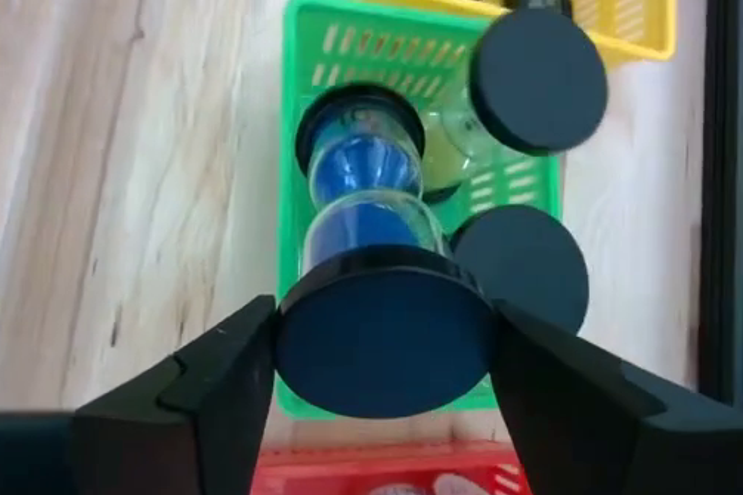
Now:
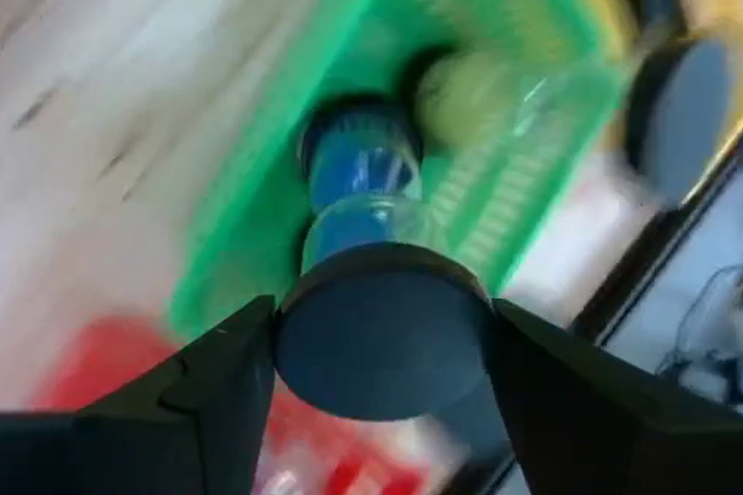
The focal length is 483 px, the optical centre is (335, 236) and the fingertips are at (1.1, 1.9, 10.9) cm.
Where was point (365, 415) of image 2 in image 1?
[373, 415]
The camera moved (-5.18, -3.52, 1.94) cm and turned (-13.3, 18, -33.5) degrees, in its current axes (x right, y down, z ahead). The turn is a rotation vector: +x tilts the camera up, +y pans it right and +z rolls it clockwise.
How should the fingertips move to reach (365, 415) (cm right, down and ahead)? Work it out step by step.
Match in image 1: (373, 415)
Lens distortion: small
With the camera's turn undone = (373, 415) rotated by (13.3, -18, 33.5) degrees = (155, 254)
Parallax in x = 155 − 365 = -210 px
Pixels from centre = 155 − 335 = -180 px
Depth = (focal length × move right − pixels from centre × move ahead) / parallax = (483 × (-5.18) − (-180) × 1.94) / (-210) = (-2501.94 − (-349.2)) / (-210) = -2152.74 / (-210) = 10.3 cm
Right of the camera = (x − centre x) × depth / focal length = (365 − 335) × 10.3 / 483 = 0.6 cm
Down from the camera = (y − centre y) × depth / focal length = (415 − 236) × 10.3 / 483 = 3.8 cm
From the fingertips = (right, down, depth) − fingertips = (0.6, 3.8, 10.3) − (1.1, 1.9, 10.9) = (-0.5, 1.9, -0.6) cm
Would the fingertips close on that exact spot? maybe
